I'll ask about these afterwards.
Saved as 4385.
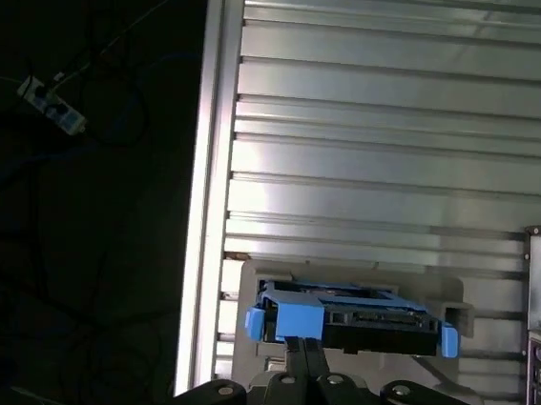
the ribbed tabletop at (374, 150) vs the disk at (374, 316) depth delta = 165 mm
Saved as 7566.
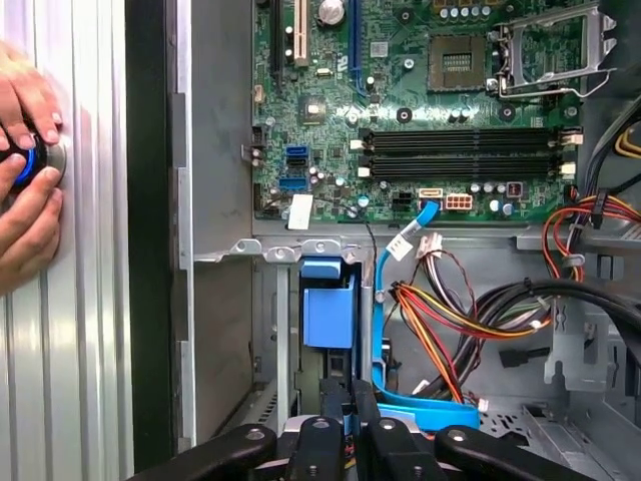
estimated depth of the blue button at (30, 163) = 340 mm
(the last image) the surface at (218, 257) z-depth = 183 mm
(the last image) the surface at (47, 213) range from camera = 348 mm
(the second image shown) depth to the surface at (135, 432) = 173 mm
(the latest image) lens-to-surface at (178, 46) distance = 169 mm
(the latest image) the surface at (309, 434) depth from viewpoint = 108 mm
